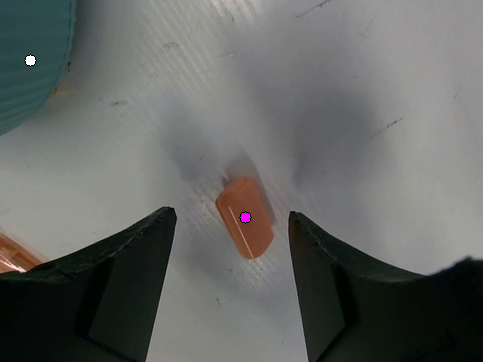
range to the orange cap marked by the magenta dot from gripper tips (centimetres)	1
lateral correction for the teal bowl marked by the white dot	left
